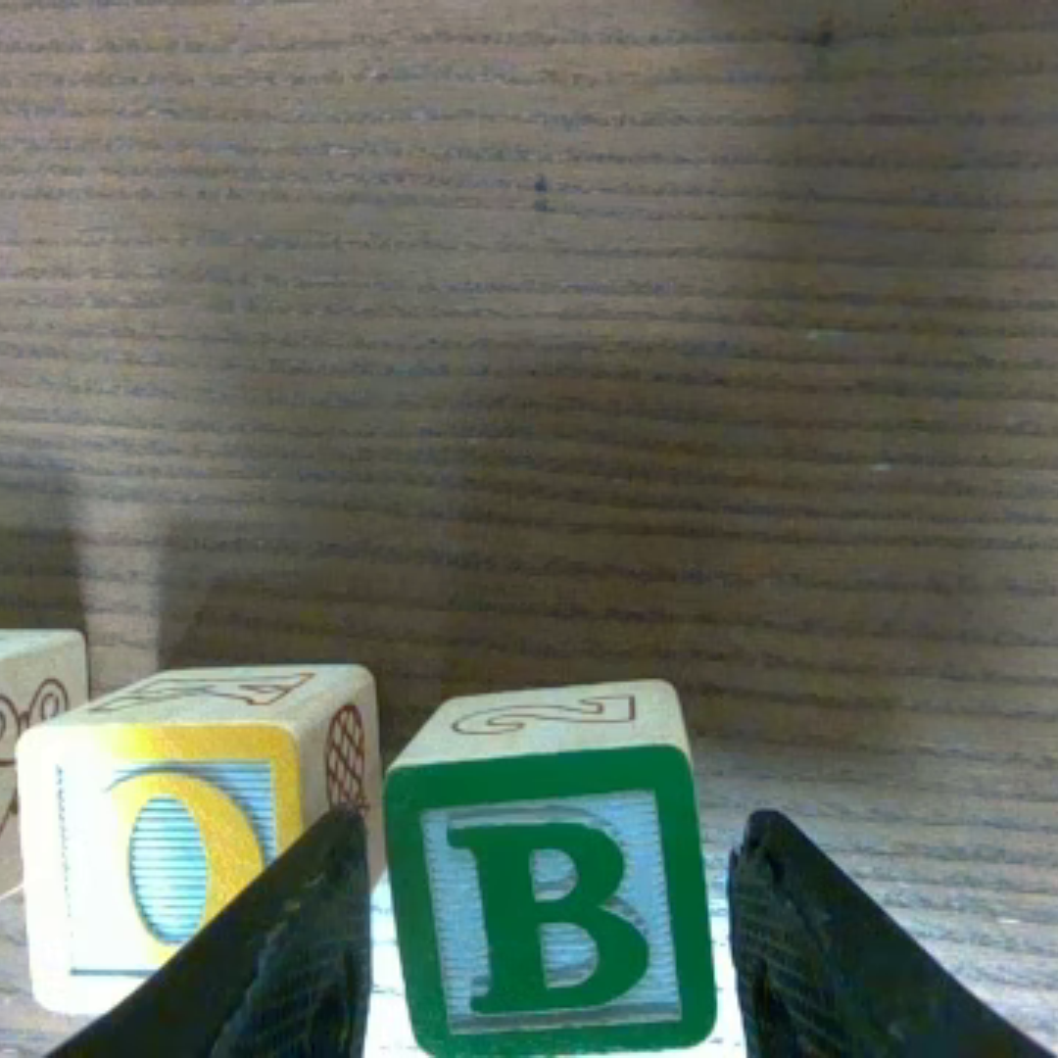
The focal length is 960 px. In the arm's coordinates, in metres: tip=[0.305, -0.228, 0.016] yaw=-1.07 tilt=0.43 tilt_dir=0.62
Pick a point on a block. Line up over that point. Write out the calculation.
Block: at (551, 909)
Spot straight below the gripper: (533, 867)
Error right in the image ≈ 0.002 m
Error up in the image ≈ 0.000 m
Image right, in the arm's axes = (cos(yaw), sin(yaw)) = (cos(-1.07), sin(-1.07)) = (0.480, -0.877)
Image up, in the arm's axes = (-sin(yaw), cos(yaw)) = (0.877, 0.480)
Move = error right · image right + error up · image up = 0.002 · (0.480, -0.877) + 0.000 · (0.877, 0.480) = (0.001, -0.002) m
Goal = tip + move = (0.305, -0.228) + (0.001, -0.002) = (0.306, -0.230) m
Length of the move = √(0.001² + (-0.002)²) = 0.002 m
Lined up already (within 0.02 m)? 0.002 < 0.02, so yes
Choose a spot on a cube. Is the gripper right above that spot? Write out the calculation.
Cube: at (177, 780)
Spot straight below the gripper: (533, 867)
Error right in the image ≈ -0.035 m
Error up in the image ≈ 0.009 m
Image right, in the arm's axes = (cos(yaw), sin(yaw)) = (cos(-1.07), sin(-1.07)) = (0.480, -0.877)
Image up, in the arm's axes = (-sin(yaw), cos(yaw)) = (0.877, 0.480)
Move = error right · image right + error up · image up = -0.035 · (0.480, -0.877) + 0.009 · (0.877, 0.480) = (-0.009, 0.035) m
Goal = tip + move = (0.305, -0.228) + (-0.009, 0.035) = (0.296, -0.193) m
Length of the move = √((-0.009)² + 0.035²) = 0.036 m
Lined up (within 0.02 m)? 0.036 ≥ 0.02, so no
